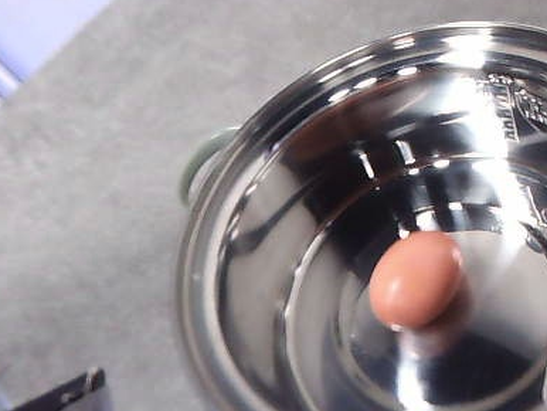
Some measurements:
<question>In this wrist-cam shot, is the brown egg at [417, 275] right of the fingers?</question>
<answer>Yep.</answer>
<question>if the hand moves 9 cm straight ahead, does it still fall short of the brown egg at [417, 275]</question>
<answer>Yep.</answer>
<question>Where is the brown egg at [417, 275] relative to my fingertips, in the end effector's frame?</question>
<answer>4.2 cm right; 5.1 cm down; 18.4 cm forward.</answer>
